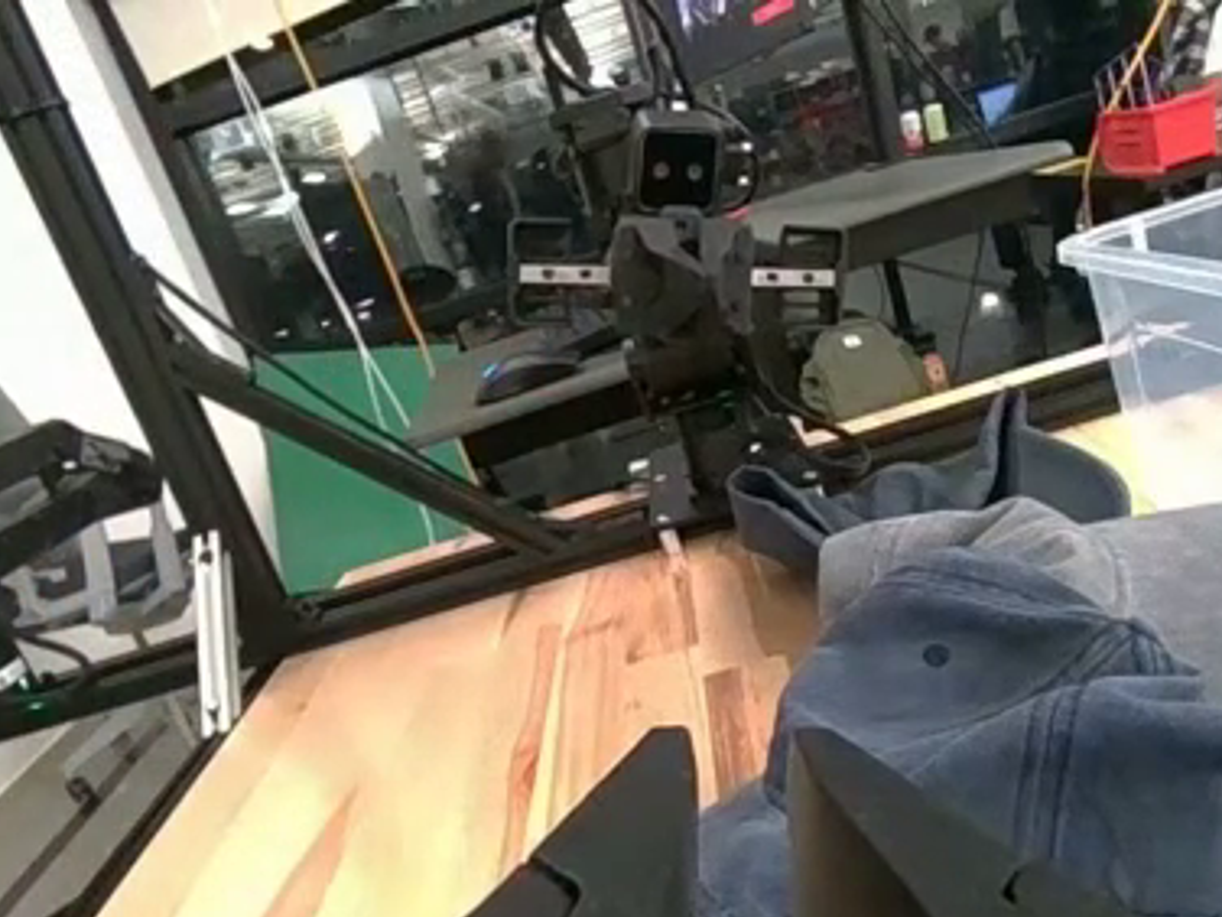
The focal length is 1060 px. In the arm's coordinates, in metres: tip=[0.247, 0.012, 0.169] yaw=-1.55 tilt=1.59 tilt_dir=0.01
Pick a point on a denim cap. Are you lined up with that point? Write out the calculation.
Denim cap: at (1028, 733)
Where the gripper would land if it went straight down: below the picture
Error right in the picture ≈ 0.061 m
Error up in the picture ≈ 0.160 m
Picture right, in the arm's axes = (cos(yaw), sin(yaw)) = (cos(-1.55), sin(-1.55)) = (0.021, -1.000)
Picture up, in the arm's axes = (-sin(yaw), cos(yaw)) = (1.000, 0.021)
Move = error right * picture right + error up * picture up = 0.061 * (0.021, -1.000) + 0.160 * (1.000, 0.021) = (0.161, -0.058) m
Goal = tip + move = (0.247, 0.012) + (0.161, -0.058) = (0.408, -0.046) m
Distance to move = sqrt(0.161^2 + (-0.058)^2) = 0.171 m
Lined up (within 0.02 m)? 0.171 >= 0.02, so no
